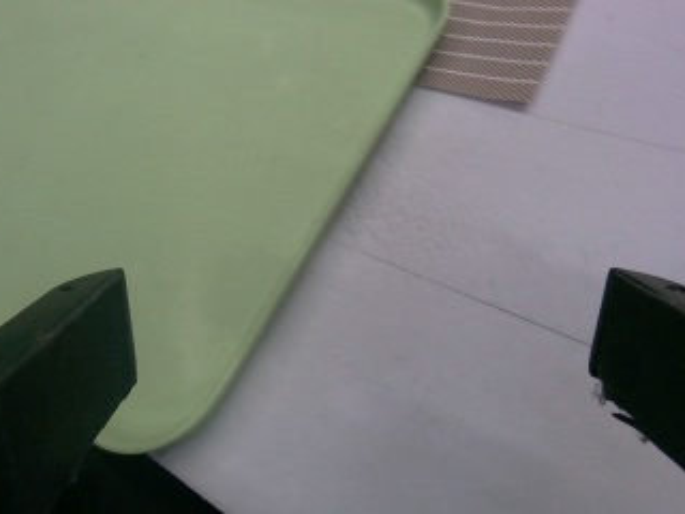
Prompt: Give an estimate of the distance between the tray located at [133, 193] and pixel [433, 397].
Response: The straight-line distance between the tray located at [133, 193] and pixel [433, 397] is 0.171 m.

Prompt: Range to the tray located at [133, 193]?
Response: Looking through the camera, the tray located at [133, 193] is about 0.228 m away.

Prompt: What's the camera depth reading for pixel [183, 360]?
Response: Measured from the camera, pixel [183, 360] is 0.183 m away.

